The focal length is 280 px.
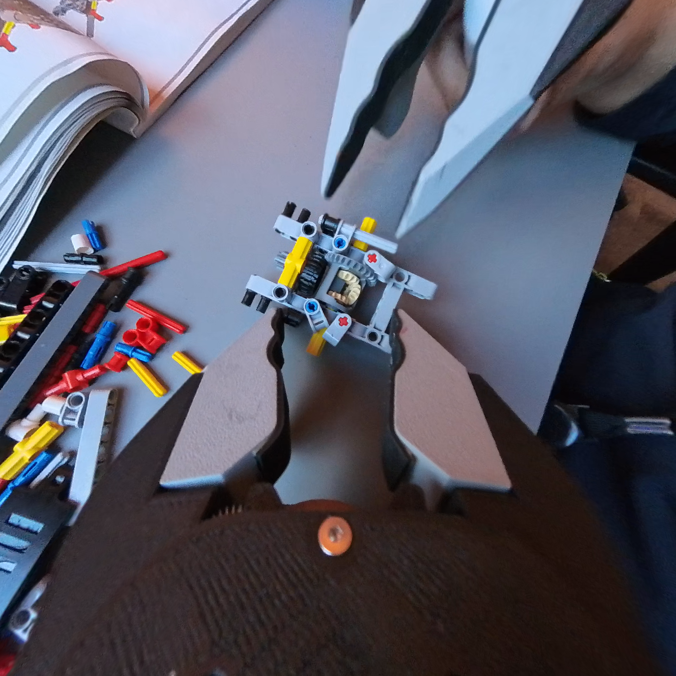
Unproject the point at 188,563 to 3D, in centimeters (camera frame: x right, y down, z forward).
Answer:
(-2.4, 3.7, 4.6)

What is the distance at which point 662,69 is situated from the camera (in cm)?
17.0

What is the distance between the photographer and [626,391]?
163mm

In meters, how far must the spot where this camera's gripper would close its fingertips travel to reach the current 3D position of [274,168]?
0.10

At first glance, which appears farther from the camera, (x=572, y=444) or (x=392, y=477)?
(x=572, y=444)

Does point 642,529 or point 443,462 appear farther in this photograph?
point 642,529

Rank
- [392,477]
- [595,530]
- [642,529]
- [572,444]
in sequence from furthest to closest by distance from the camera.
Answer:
[572,444], [642,529], [392,477], [595,530]

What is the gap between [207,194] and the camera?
16.8 cm

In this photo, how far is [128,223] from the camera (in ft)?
0.52

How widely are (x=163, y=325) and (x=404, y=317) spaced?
11.8cm

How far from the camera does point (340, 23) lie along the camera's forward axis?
0.22m

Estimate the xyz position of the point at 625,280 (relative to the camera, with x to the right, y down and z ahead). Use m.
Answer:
(0.408, -0.082, 0.403)

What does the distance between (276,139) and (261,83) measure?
0.05 meters

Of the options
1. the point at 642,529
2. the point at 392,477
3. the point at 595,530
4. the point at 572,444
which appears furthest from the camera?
the point at 572,444

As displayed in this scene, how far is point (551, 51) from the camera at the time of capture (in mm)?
97

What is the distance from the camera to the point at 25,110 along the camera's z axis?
130 mm

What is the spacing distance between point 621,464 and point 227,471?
0.20 m

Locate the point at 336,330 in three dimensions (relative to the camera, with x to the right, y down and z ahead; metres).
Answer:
(-0.001, -0.003, 0.129)

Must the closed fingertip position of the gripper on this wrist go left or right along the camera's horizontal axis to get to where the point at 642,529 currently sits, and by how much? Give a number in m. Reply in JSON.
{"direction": "right", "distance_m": 0.148}

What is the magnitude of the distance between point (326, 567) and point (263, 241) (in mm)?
156

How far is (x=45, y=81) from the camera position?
0.13m

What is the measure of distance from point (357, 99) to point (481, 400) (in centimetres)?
12.9

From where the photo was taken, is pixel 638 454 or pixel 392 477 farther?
pixel 638 454

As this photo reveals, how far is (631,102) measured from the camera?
7.63 inches

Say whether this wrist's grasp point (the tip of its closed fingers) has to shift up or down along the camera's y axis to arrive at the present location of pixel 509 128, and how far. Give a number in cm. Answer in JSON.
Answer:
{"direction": "up", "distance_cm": 6.5}

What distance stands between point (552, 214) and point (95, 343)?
0.28 meters

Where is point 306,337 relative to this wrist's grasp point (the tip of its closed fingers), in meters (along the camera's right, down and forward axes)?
(-0.017, 0.015, 0.000)
